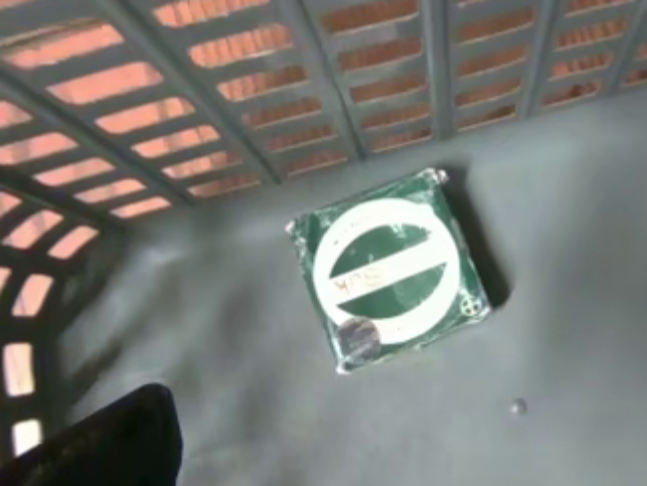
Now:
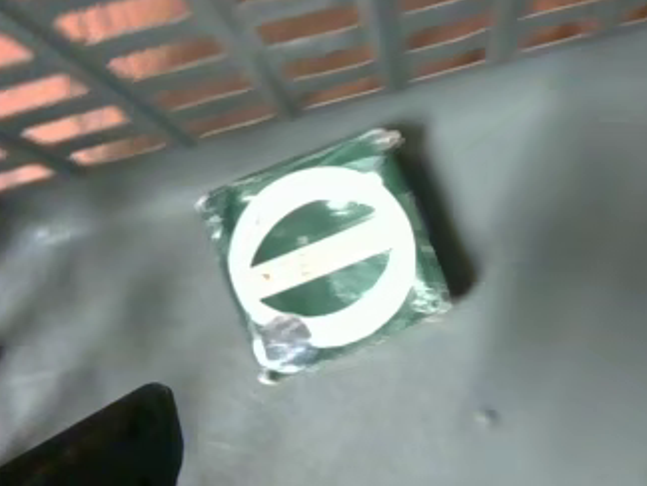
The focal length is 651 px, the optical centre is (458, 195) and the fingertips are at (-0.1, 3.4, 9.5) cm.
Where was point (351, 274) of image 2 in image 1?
[411, 284]
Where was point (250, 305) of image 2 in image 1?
[329, 309]
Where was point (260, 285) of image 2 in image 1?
[337, 293]
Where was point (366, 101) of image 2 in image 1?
[419, 147]
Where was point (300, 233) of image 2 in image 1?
[369, 251]
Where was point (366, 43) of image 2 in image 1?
[426, 99]
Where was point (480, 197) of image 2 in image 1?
[512, 224]
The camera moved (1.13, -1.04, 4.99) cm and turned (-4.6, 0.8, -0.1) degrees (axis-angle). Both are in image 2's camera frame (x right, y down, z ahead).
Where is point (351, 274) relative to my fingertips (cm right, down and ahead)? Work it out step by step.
In image 1: (411, 284)
Lens distortion: small
With the camera's turn undone = (411, 284) rotated by (4.6, -0.8, 0.1) degrees = (402, 231)
Disparity in x = 402 − 351 = 51 px
Pixels from centre = 402 − 458 = -56 px
Depth = (focal length × move right − pixels from centre × move ahead) ÷ disparity = (651 × 1.13 − (-56) × 4.99) ÷ 51 = (735.63 − (-279.44)) ÷ 51 = 1015.07 ÷ 51 = 19.9 cm
Right of the camera = (x − centre x) × depth ÷ focal length = (351 − 458) × 19.9 ÷ 651 = -3.3 cm
Down from the camera = (y − centre y) × depth ÷ focal length = (274 − 195) × 19.9 ÷ 651 = 2.4 cm
Offset = (right, down, depth) − fingertips = (-3.3, 2.4, 19.9) − (-0.1, 3.4, 9.5) = (-3.2, -1.0, 10.4) cm
Between the fingers? no
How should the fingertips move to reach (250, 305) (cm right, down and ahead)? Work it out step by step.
In image 1: (329, 309)
Lens distortion: small
With the camera's turn undone = (329, 309) rotated by (4.6, -0.8, 0.1) degrees = (321, 256)
Disparity in x = 321 − 250 = 71 px
Pixels from centre = 321 − 458 = -137 px
Depth = (focal length × move right − pixels from centre × move ahead) ÷ disparity = (651 × 1.13 − (-137) × 4.99) ÷ 71 = (735.63 − (-683.63)) ÷ 71 = 1419.26 ÷ 71 = 20.0 cm
Right of the camera = (x − centre x) × depth ÷ focal length = (250 − 458) × 20.0 ÷ 651 = -6.4 cm
Down from the camera = (y − centre y) × depth ÷ focal length = (305 − 195) × 20.0 ÷ 651 = 3.4 cm
Offset = (right, down, depth) − fingertips = (-6.4, 3.4, 20.0) − (-0.1, 3.4, 9.5) = (-6.3, 0.0, 10.5) cm
Between the fingers? no
